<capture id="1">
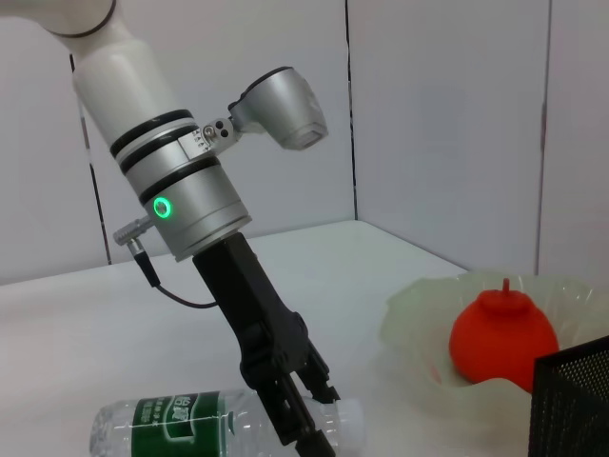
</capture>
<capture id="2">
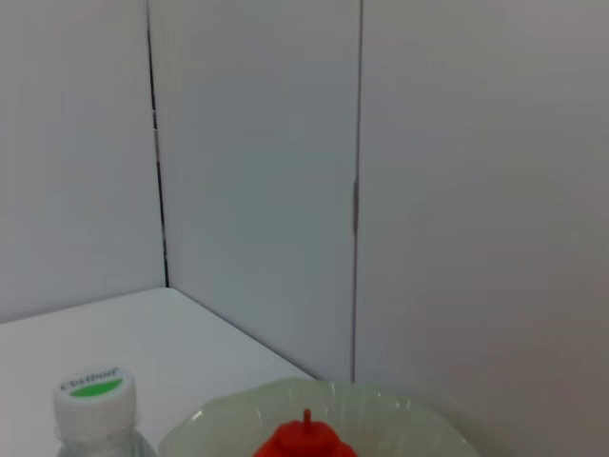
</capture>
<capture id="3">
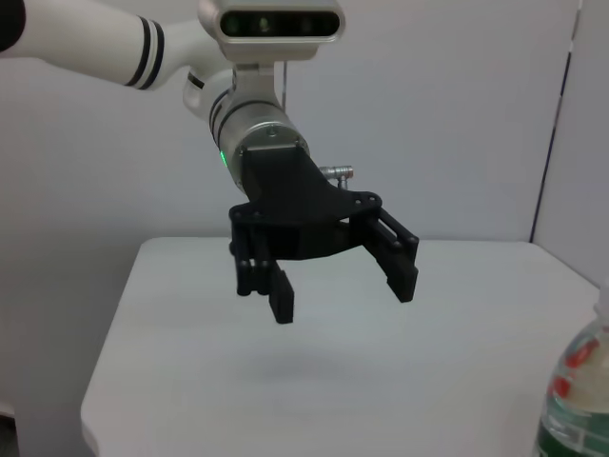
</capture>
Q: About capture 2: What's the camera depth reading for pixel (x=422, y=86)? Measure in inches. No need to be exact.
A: 16 in
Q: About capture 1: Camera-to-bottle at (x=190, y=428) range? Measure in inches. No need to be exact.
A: 14 in
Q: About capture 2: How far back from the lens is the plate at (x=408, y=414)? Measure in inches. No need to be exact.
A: 17 in
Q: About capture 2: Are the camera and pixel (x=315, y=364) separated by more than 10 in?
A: yes
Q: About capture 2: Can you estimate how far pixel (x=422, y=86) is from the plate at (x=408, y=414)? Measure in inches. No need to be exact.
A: 10 in
